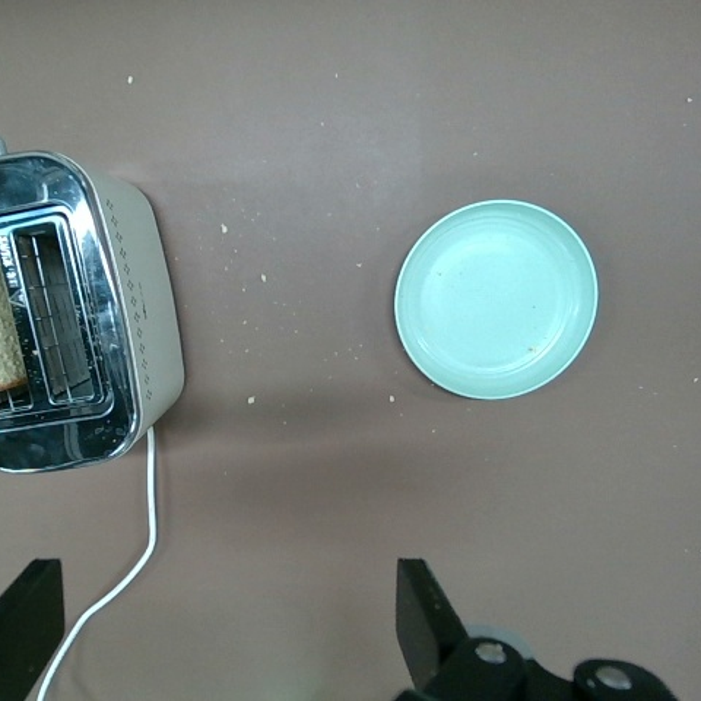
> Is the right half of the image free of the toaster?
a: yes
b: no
a
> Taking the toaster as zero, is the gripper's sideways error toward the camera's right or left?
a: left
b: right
b
